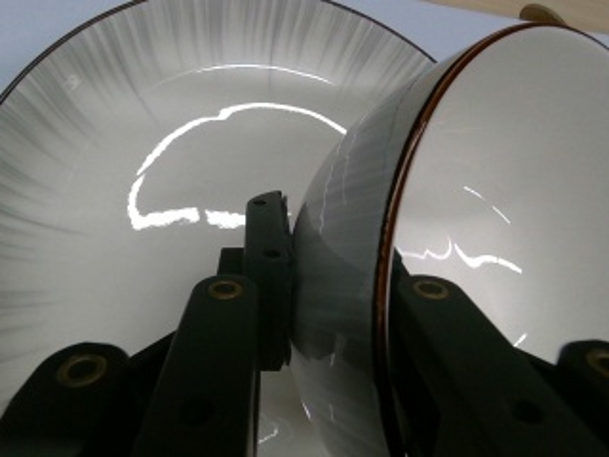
[INFO] depth order the point at [139, 166] vs the point at [394, 77] - farther: The point at [394, 77]
[INFO] the point at [139, 166] ↔ the plate at [109, 191] distance: 1.3 cm
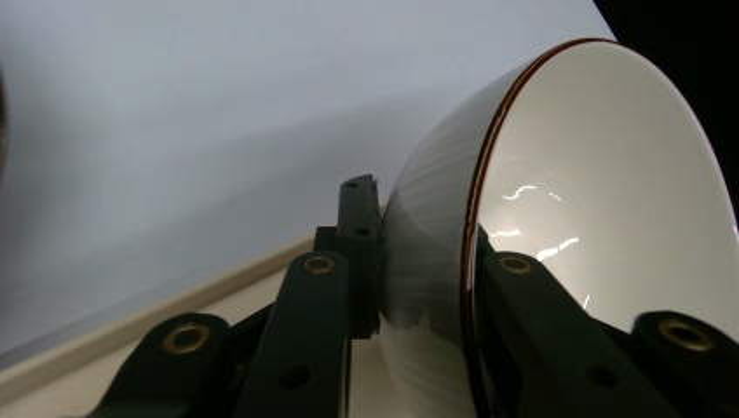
[INFO] depth order the table at [216, 114] vs the bowl at [600, 194] - farther: The bowl
[INFO] the table at [216, 114] ↔ the bowl at [600, 194] distance: 17.2 cm
